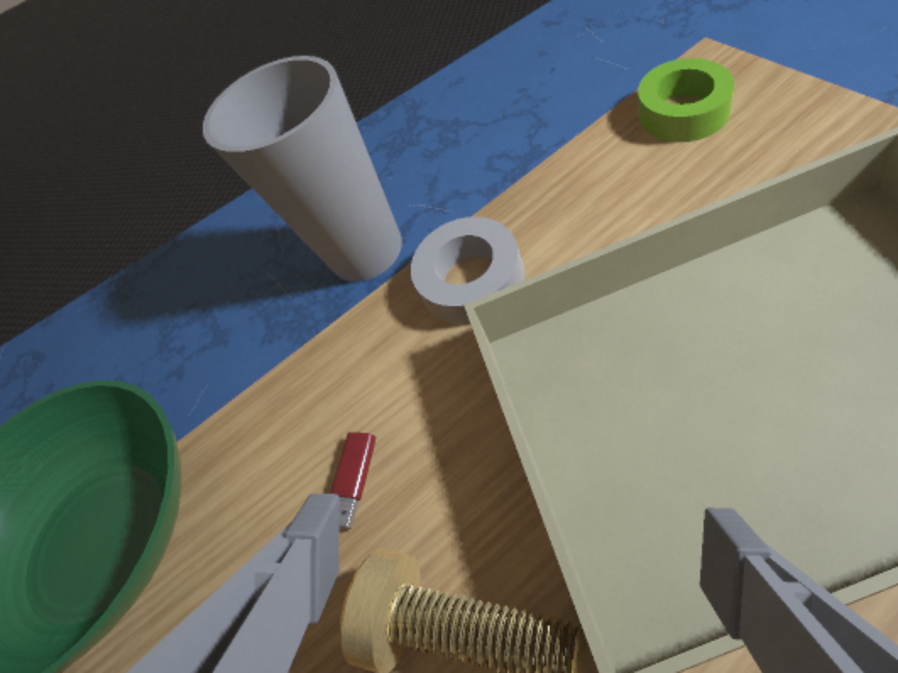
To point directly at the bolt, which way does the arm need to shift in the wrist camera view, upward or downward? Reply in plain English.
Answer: It has to go down to point at the bolt.
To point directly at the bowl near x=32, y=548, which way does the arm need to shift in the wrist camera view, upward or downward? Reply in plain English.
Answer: It has to go down to point at the bowl.
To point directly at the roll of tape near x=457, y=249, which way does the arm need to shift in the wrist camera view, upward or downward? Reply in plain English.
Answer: It has to go up to point at the roll of tape near x=457, y=249.
